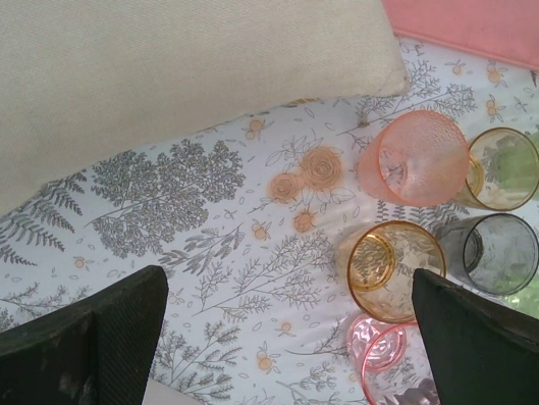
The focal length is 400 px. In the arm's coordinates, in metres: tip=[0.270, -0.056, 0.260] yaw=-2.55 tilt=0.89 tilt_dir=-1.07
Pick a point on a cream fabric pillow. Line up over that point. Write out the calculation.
Cream fabric pillow: at (86, 70)
Spot straight below the gripper: (263, 247)
Offset right in the image ≈ -0.119 m
Offset up in the image ≈ 0.119 m
Image right, in the arm's axes = (cos(yaw), sin(yaw)) = (cos(-2.55), sin(-2.55)) = (-0.830, -0.558)
Image up, in the arm's axes = (-sin(yaw), cos(yaw)) = (0.558, -0.830)
Move = offset right · image right + offset up · image up = -0.119 · (-0.830, -0.558) + 0.119 · (0.558, -0.830) = (0.165, -0.032) m
New position = tip + move = (0.270, -0.056) + (0.165, -0.032) = (0.435, -0.088) m
Length of the move = √(0.165² + (-0.032)²) = 0.168 m
Already lined up (within 0.02 m)? 0.168 ≥ 0.02, so no
